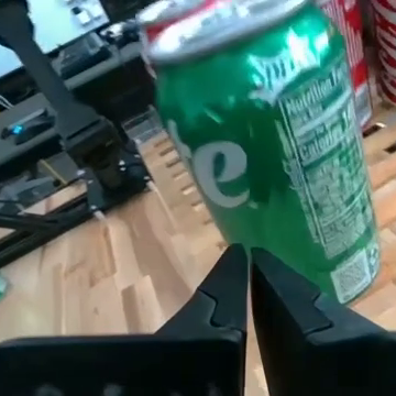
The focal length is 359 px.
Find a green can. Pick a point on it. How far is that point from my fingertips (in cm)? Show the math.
Where the fingertips would meet: pixel (256, 259), depth ≈ 10.9 cm
Green can: pixel (281, 154), depth ≈ 11.9 cm
Ahead = object depth − fingertip depth = 11.9 − 10.9 = 1.0 cm
Right of the fingertips ≈ 0.9 cm
Down from the fingertips ≈ -3.3 cm
Straight-line distance = √(ahead² + right² + down²) = √(1.0² + 0.9² + (-3.3)²) = 3.6 cm
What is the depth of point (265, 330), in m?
0.083
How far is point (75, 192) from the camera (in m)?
0.758
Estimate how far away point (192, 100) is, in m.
0.117
